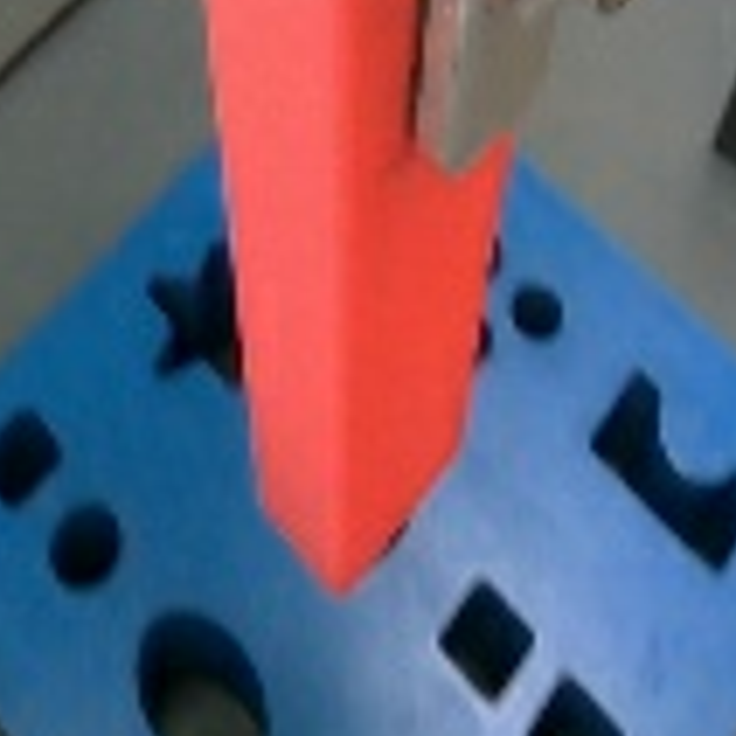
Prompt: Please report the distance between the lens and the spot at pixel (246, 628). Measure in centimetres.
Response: roughly 33.2 cm

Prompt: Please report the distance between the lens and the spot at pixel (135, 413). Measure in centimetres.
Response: roughly 35.6 cm

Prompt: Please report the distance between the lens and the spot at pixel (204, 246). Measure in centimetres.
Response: roughly 38.2 cm

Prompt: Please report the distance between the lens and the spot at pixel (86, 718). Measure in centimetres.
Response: roughly 31.9 cm

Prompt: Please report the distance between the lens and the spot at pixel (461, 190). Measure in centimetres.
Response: roughly 16.9 cm

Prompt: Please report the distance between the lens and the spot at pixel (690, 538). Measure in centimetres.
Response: roughly 39.3 cm

